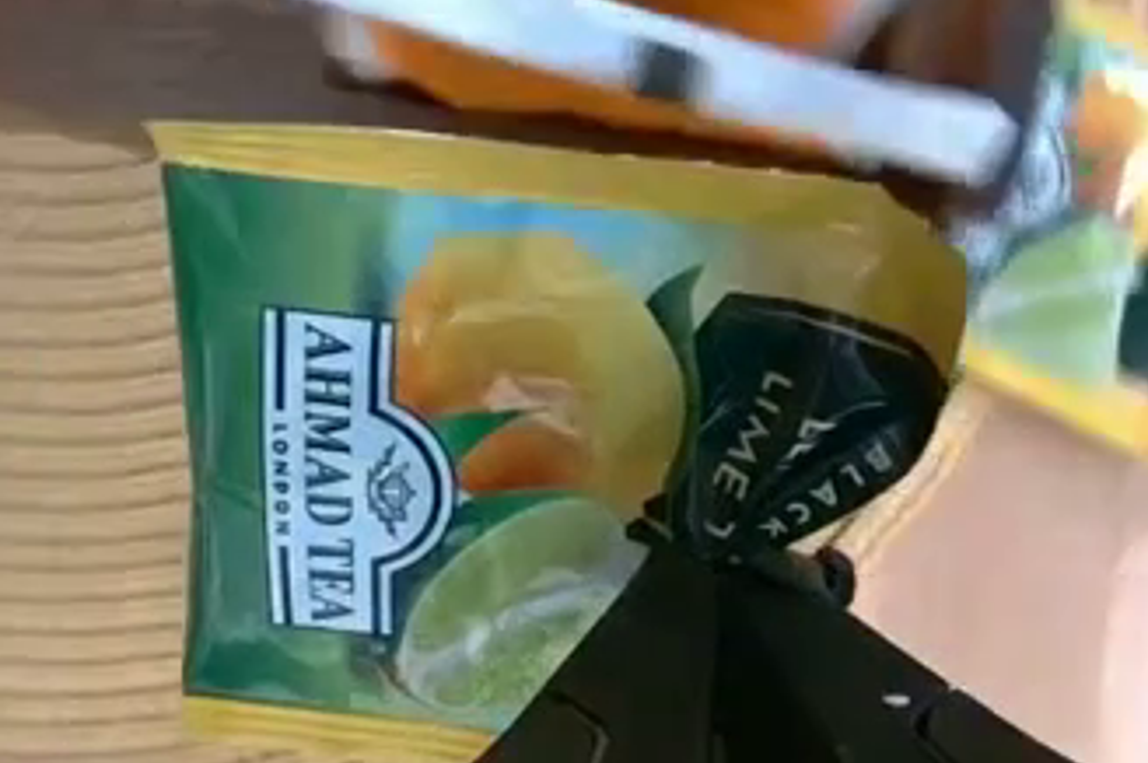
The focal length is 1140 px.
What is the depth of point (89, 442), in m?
0.18
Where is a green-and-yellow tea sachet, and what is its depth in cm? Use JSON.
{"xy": [533, 348], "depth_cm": 10.3}
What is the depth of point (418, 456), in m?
0.10
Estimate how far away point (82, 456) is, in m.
0.18
